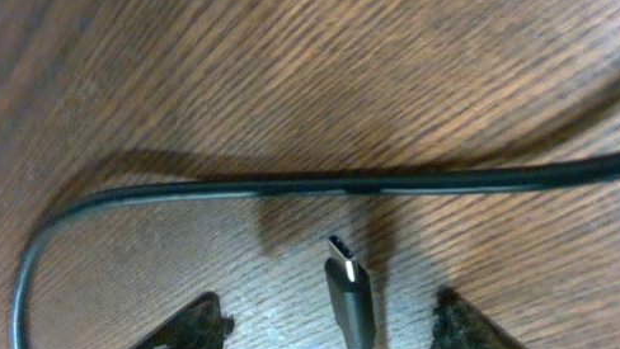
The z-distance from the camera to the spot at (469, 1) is 7 centimeters.
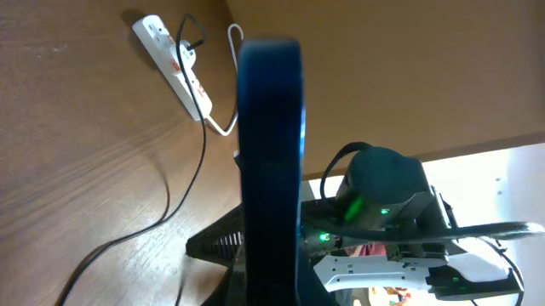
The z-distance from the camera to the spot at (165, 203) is 45 centimeters.
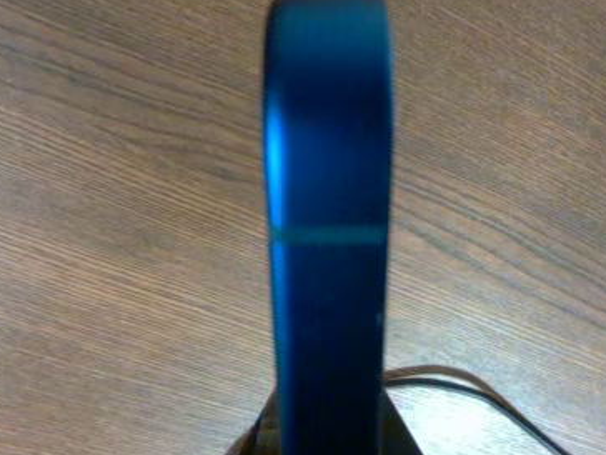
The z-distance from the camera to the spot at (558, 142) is 26 centimeters.
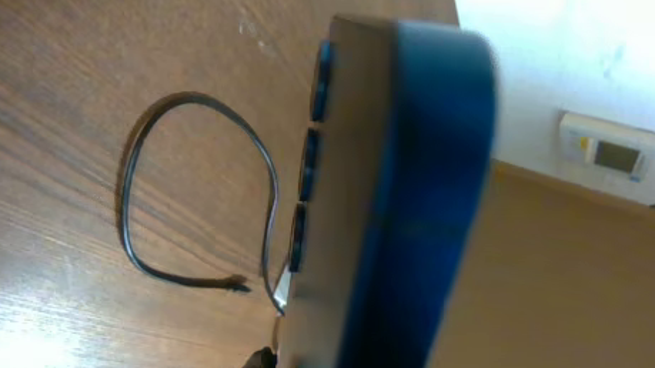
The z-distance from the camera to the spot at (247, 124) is 37 centimeters.
